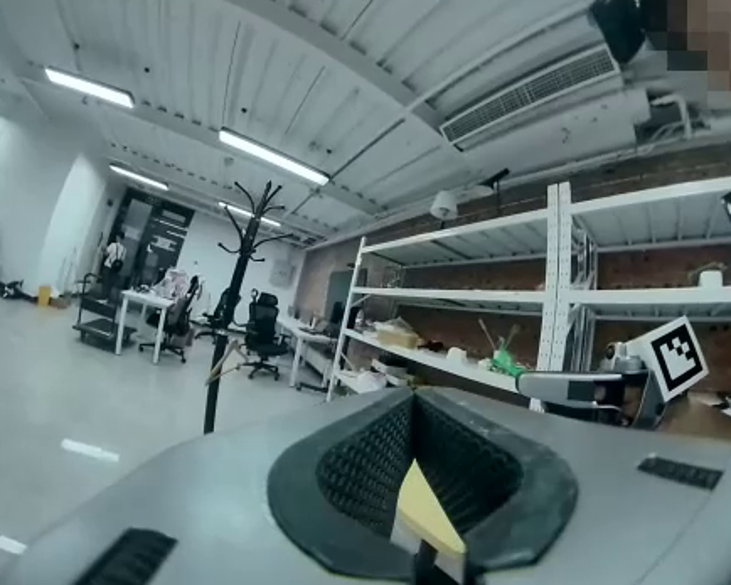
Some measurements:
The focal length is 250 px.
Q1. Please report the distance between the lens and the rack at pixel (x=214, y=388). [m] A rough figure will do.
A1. About 1.1 m.

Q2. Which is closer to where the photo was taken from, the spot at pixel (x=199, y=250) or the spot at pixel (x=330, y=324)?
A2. The spot at pixel (x=330, y=324).

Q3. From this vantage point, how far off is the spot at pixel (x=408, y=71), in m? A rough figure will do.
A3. About 1.4 m.

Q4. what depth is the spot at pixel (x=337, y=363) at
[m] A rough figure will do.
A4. About 2.6 m.

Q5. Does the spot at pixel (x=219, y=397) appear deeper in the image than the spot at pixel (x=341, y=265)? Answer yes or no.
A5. No.

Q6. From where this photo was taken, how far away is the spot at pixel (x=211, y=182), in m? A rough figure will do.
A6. About 4.4 m.

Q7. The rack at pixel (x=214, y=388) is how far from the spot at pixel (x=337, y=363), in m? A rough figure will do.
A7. About 1.5 m.

